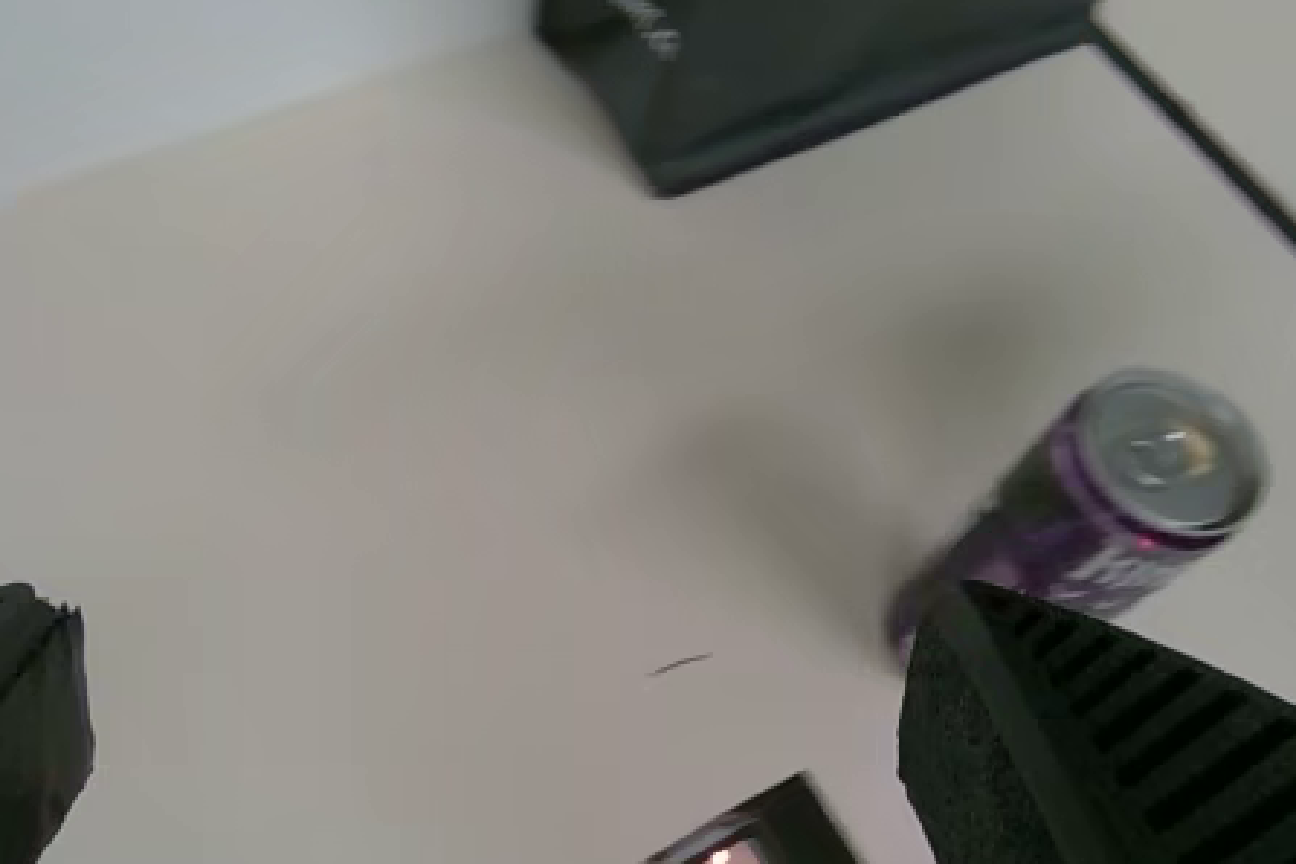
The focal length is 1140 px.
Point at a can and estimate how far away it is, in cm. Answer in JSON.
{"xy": [1071, 529], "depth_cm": 32.9}
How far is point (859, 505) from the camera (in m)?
0.47
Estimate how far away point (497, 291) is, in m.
0.50
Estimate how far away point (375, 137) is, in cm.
53.0
